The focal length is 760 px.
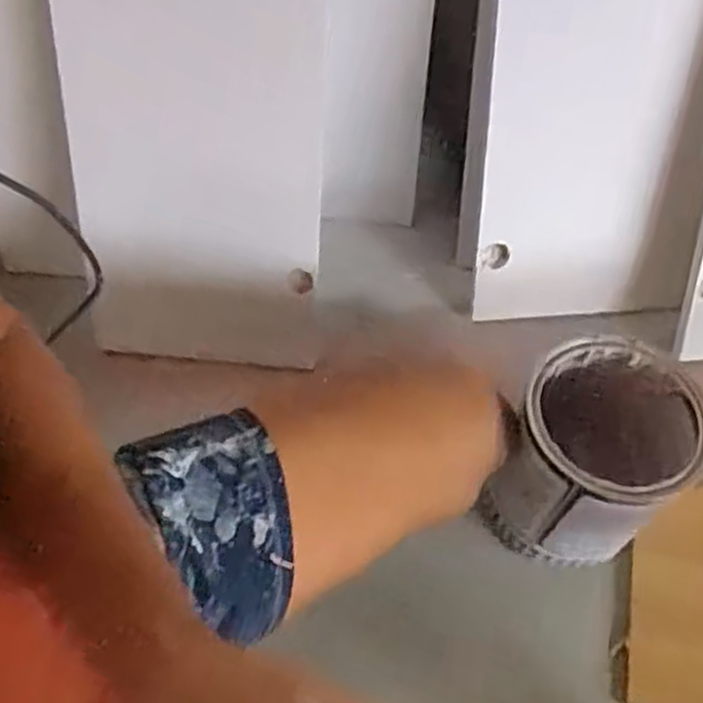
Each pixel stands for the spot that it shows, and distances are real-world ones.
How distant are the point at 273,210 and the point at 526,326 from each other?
391mm

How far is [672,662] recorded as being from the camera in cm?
76.2

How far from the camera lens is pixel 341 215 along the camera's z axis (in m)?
1.068

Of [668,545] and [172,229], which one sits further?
[172,229]

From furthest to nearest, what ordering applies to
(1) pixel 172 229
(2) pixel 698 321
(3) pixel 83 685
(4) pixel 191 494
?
(1) pixel 172 229
(2) pixel 698 321
(4) pixel 191 494
(3) pixel 83 685

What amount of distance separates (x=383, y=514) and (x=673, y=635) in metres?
0.361

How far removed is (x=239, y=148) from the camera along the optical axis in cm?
106.4

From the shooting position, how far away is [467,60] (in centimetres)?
89.4

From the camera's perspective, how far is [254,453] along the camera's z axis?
565 mm

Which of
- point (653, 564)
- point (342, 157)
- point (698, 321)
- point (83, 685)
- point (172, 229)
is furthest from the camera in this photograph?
point (172, 229)

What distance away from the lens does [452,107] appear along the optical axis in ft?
3.123

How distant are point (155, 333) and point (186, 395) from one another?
3.43 inches

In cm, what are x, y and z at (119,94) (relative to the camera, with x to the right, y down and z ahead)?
(-33.0, -36.5, 106.3)

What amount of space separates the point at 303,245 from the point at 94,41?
1.287ft

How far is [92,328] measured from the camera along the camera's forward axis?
941 mm

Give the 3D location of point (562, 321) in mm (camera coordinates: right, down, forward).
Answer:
(263, -38, 959)

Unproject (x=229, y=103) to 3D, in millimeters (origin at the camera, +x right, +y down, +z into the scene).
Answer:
(-168, -339, 1032)

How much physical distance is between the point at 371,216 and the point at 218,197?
229mm

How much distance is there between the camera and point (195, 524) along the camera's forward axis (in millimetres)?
528

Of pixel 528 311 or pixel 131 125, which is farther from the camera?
pixel 131 125

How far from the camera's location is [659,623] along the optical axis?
779 millimetres

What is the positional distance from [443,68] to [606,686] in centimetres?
70.6
